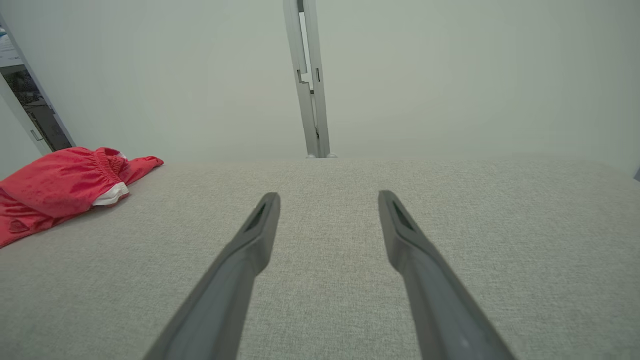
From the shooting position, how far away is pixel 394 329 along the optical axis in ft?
0.648

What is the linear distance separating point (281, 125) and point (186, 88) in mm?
327

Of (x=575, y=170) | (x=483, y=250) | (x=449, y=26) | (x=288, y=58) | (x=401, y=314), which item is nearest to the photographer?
(x=401, y=314)

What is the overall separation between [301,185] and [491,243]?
259 millimetres

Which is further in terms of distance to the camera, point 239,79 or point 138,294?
point 239,79

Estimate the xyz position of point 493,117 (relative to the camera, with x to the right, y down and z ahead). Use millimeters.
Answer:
(478, -168, 668)

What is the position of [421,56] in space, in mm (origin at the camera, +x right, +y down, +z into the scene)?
(260, -312, 627)

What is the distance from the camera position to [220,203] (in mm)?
377

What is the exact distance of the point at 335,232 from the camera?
0.960ft

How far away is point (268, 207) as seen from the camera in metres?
0.099

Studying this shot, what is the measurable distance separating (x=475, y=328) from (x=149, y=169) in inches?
25.50

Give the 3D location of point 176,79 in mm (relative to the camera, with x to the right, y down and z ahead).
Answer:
(-453, -313, 770)

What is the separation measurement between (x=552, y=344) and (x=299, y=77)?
0.716m

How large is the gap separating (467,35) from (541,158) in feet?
1.191

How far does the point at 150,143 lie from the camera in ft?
2.975

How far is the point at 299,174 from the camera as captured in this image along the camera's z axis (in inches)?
17.15

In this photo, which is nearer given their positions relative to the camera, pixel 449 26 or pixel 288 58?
pixel 449 26

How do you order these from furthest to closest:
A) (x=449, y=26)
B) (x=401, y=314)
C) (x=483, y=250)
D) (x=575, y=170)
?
(x=449, y=26) > (x=575, y=170) > (x=483, y=250) > (x=401, y=314)

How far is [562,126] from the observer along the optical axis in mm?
649

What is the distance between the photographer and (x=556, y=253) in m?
0.238

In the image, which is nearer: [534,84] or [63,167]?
[63,167]

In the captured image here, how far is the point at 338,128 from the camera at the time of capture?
2.508ft
